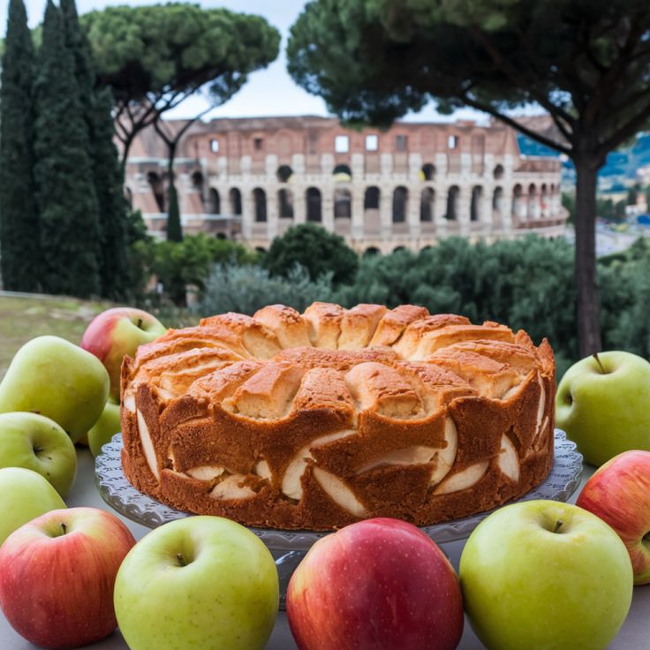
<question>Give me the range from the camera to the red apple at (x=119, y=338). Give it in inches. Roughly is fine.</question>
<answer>about 34 inches</answer>
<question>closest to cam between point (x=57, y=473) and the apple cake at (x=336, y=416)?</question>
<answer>the apple cake at (x=336, y=416)</answer>
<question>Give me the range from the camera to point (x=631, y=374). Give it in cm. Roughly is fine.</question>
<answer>about 78 centimeters</answer>
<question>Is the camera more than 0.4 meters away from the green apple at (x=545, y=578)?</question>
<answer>yes</answer>
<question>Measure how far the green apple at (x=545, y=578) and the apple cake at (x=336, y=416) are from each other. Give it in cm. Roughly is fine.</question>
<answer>about 15 centimeters</answer>
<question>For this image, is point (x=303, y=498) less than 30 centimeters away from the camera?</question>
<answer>no</answer>
